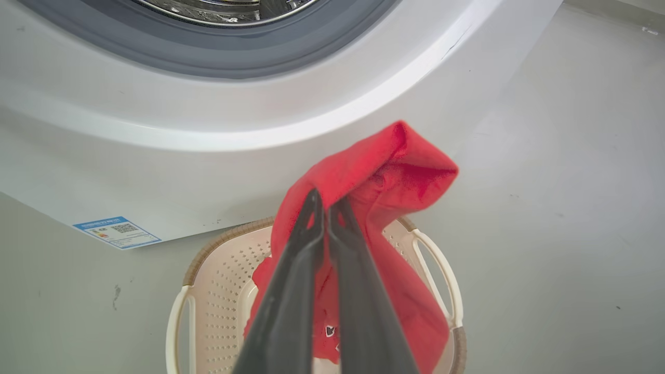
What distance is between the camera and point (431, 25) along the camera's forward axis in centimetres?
25.2

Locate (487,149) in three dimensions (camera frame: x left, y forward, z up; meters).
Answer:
(-0.387, 0.627, 0.077)

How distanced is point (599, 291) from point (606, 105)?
2.041ft

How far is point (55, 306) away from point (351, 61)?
625 mm

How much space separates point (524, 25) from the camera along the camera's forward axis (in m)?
0.254

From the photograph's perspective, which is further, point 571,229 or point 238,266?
point 571,229

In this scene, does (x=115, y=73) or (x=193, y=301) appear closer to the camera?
(x=115, y=73)

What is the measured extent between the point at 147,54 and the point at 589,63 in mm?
1279

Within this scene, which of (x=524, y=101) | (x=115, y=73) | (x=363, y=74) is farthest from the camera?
(x=524, y=101)

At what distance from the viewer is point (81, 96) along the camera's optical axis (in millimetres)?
224

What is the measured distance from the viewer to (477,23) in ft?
0.795

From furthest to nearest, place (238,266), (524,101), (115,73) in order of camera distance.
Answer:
1. (524,101)
2. (238,266)
3. (115,73)

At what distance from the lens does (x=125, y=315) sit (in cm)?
42.0

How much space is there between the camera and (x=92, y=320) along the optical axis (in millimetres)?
414

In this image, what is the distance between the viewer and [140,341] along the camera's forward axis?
40.2 cm

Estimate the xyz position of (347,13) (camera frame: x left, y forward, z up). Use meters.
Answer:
(-0.015, 0.228, 0.150)

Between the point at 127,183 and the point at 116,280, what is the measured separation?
0.266 metres

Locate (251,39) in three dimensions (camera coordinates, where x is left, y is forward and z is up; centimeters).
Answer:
(8.4, 27.0, 15.0)

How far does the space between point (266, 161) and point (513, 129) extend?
66.3 cm

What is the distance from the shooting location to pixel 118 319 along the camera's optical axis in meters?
0.417

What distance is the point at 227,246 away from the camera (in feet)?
1.127

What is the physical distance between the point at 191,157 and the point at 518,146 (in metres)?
0.719
